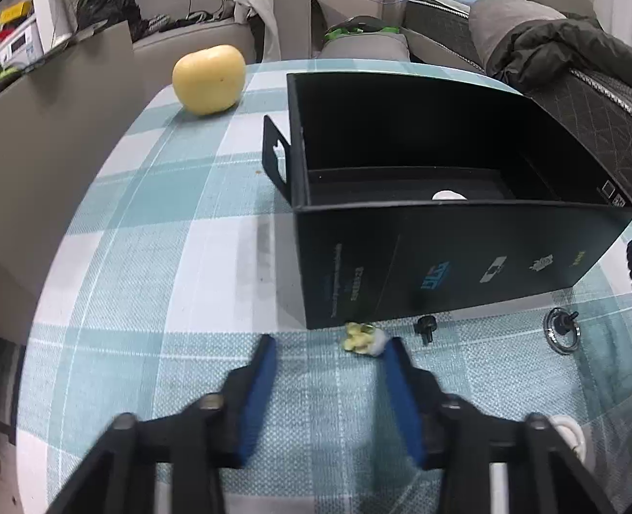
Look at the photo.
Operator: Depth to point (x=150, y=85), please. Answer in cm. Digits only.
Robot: 103.0
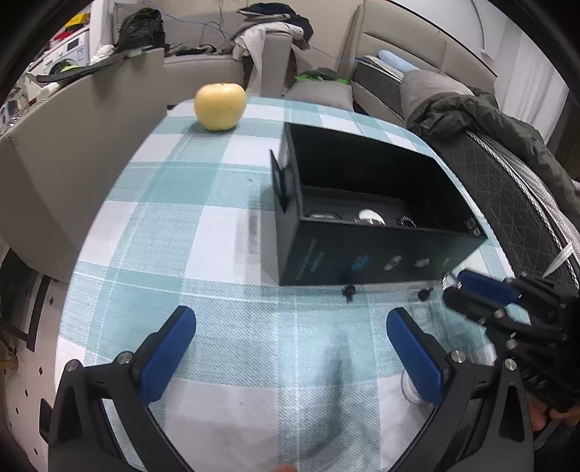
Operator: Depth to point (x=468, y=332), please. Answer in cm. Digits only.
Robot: 16.1
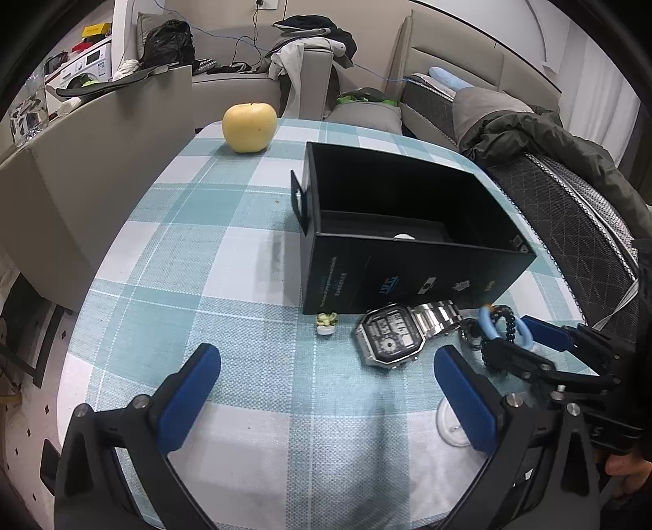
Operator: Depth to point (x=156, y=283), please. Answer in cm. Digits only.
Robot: 16.2
